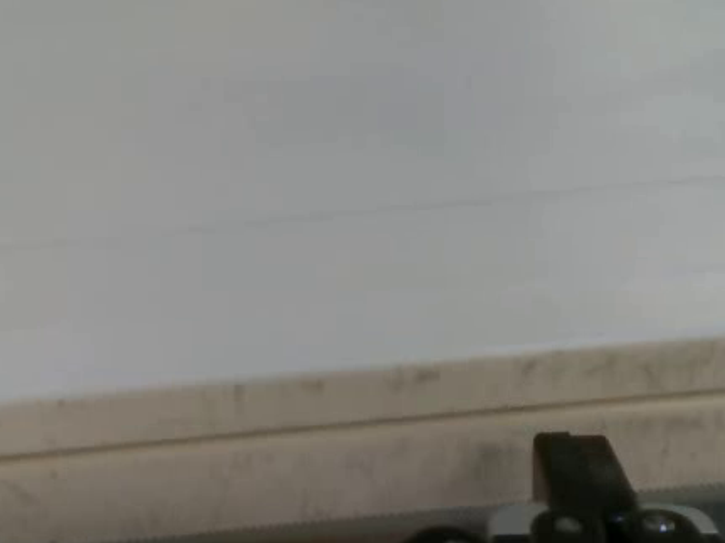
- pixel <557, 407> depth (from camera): 23 centimeters
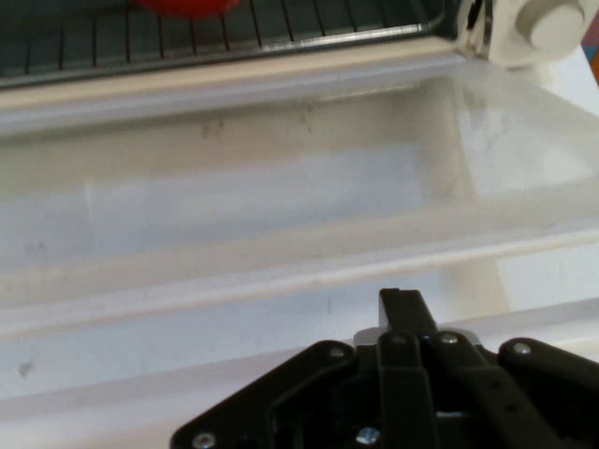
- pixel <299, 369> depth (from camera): 13 centimeters
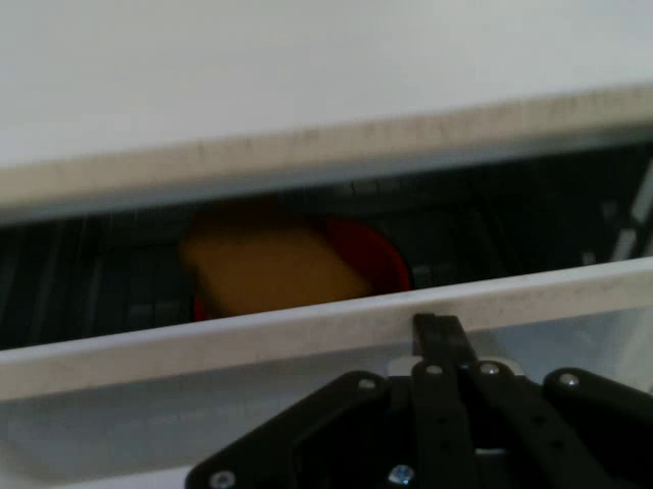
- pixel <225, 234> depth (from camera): 39 centimeters
